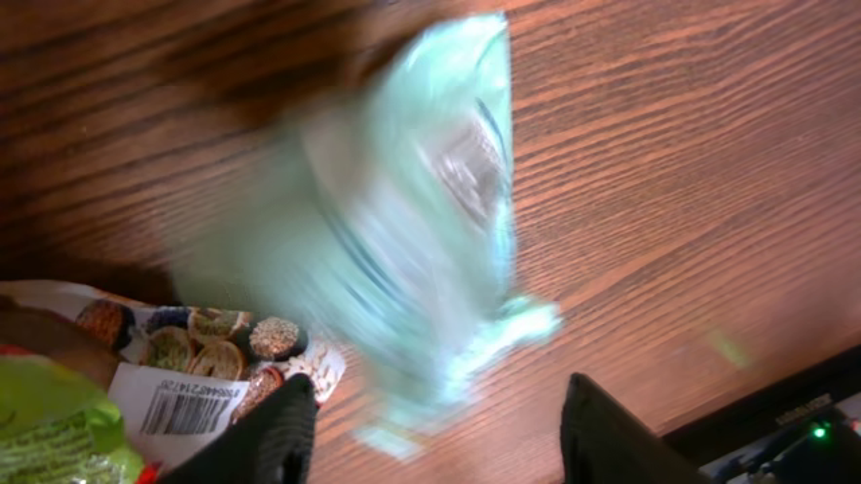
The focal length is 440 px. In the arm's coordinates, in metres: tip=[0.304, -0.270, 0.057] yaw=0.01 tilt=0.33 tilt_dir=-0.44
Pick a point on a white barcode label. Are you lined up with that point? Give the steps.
White barcode label: at (178, 405)
Going straight down, the gripper lands at: (372, 238)
Gap right in the picture ≈ -0.064 m
Gap up in the picture ≈ -0.029 m
Picture right, in the arm's axes = (cos(yaw), sin(yaw)) = (cos(0.01), sin(0.01)) = (1.000, 0.010)
Picture up, in the arm's axes = (-sin(yaw), cos(yaw)) = (-0.010, 1.000)
Move = gap right × picture right + gap up × picture up = -0.064 × (1.000, 0.010) + (-0.029) × (-0.010, 1.000) = (-0.064, -0.030) m
Goal = tip + move = (0.304, -0.270) + (-0.064, -0.030) = (0.240, -0.300) m
Length of the move = √((-0.064)² + (-0.030)²) = 0.071 m
Lined up (within 0.02 m)? 0.071 ≥ 0.02, so no
